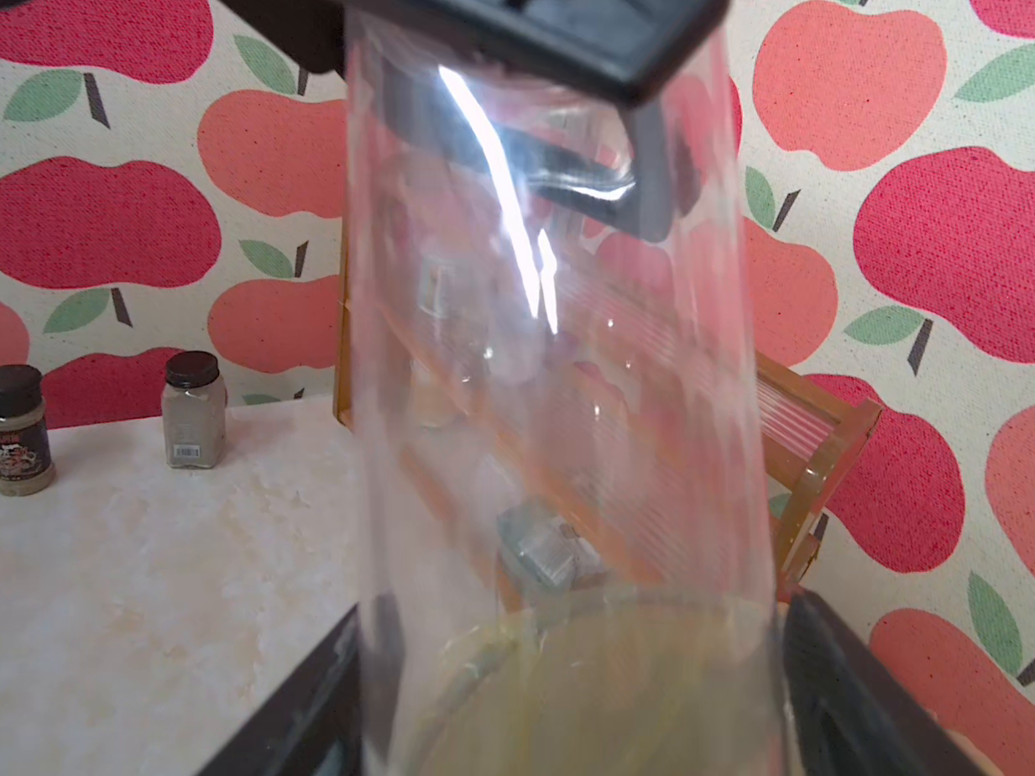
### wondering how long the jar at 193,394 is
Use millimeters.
112 mm

